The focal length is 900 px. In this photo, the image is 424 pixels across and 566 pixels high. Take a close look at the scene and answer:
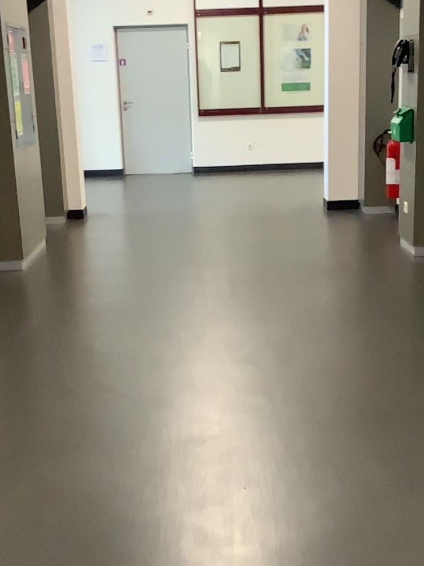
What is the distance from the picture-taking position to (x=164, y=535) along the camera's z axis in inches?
111

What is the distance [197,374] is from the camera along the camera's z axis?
428 centimetres

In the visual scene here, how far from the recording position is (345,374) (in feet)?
13.8

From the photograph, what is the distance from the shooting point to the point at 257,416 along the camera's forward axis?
3.74 meters

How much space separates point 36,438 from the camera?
360 cm

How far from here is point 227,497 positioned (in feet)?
9.99
